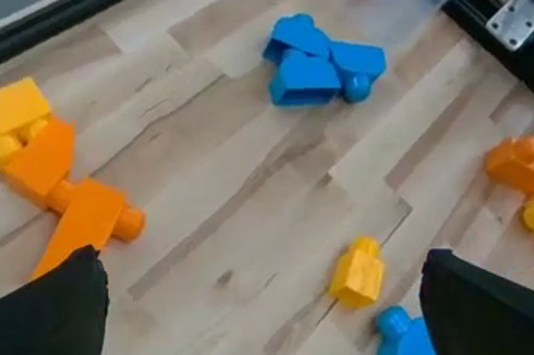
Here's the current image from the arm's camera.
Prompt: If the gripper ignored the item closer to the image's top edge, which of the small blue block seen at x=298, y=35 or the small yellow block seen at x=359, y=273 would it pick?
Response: the small yellow block

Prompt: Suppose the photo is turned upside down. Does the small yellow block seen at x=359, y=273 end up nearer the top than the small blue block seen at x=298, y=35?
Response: yes

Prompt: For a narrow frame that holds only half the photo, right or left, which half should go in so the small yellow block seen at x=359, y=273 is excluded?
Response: left

